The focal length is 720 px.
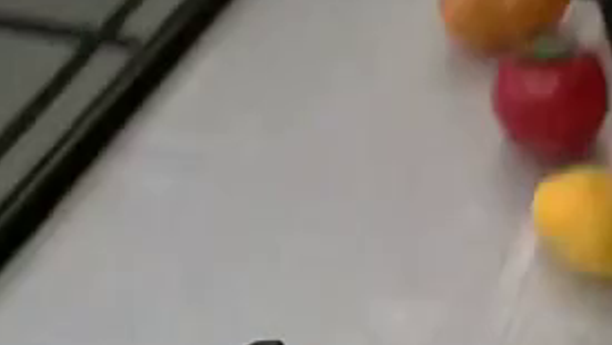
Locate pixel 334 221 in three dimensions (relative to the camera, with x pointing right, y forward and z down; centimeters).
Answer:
(1.8, 43.1, 2.9)

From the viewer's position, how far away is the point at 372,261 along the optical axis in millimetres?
403

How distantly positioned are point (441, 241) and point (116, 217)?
8.35 inches

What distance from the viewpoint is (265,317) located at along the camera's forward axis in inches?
15.79

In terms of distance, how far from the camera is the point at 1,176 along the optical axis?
6.767 feet

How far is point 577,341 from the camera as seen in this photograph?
329 millimetres

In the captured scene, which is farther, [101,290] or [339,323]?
[101,290]

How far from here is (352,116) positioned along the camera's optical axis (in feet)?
1.594

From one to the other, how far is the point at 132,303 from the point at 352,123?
173 millimetres

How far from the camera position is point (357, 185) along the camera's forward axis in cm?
44.4

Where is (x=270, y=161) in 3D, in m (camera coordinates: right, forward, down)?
(-0.020, 0.482, -0.006)

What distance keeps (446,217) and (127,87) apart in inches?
10.29

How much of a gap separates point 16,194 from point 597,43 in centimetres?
38.5

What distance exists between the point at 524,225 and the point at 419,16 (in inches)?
8.24

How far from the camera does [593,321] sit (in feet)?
1.094

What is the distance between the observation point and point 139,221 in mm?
481

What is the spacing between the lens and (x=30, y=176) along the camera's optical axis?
51.2cm

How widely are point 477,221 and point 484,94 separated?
10.3 cm

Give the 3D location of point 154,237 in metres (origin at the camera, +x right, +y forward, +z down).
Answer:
(-0.089, 0.468, 0.041)

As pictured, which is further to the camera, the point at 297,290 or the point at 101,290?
the point at 101,290
